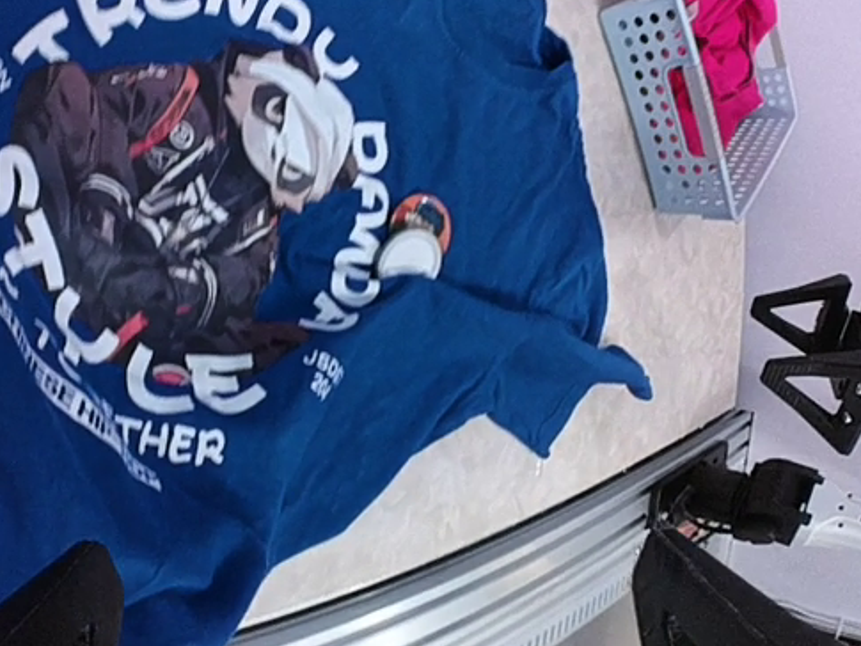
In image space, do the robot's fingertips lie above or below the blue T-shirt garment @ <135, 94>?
The robot's fingertips appear below the blue T-shirt garment @ <135, 94> in the image.
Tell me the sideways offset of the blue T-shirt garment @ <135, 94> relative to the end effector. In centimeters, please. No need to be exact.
10 centimetres to the left or so.
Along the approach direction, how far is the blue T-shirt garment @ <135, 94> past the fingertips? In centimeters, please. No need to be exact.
Approximately 19 centimetres.
